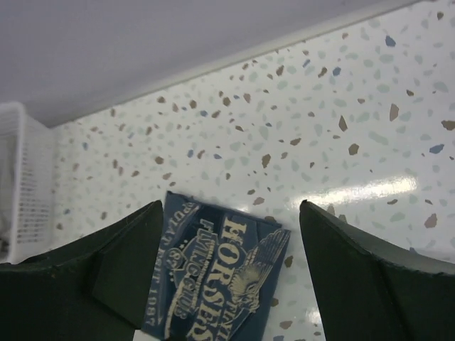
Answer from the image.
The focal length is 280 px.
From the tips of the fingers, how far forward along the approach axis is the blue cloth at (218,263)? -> 101 millimeters
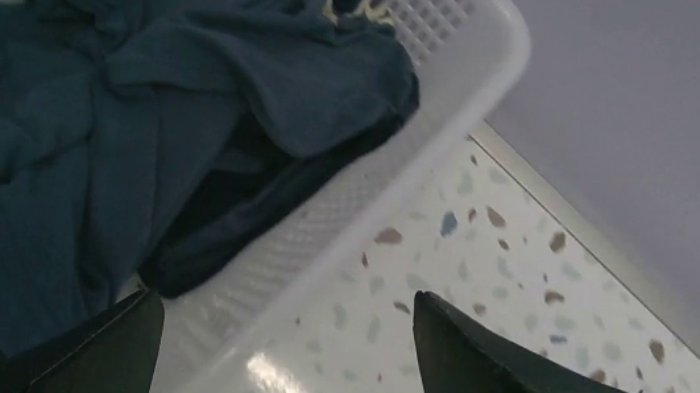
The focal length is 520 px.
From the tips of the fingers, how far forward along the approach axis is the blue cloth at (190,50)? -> 189 millimeters
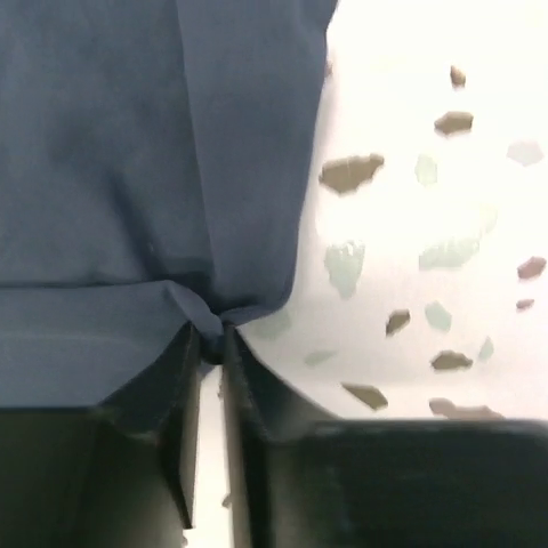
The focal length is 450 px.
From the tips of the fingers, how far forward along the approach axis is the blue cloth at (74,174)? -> 37 millimeters
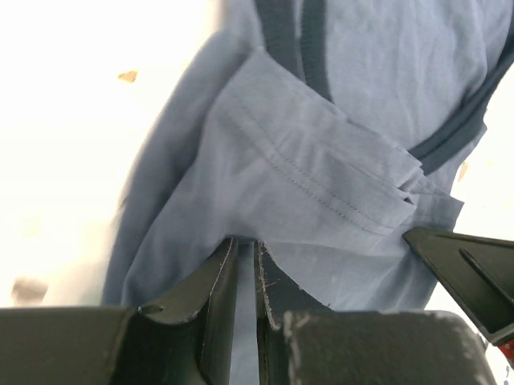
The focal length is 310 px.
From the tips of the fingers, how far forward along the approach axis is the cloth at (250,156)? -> 27 millimeters
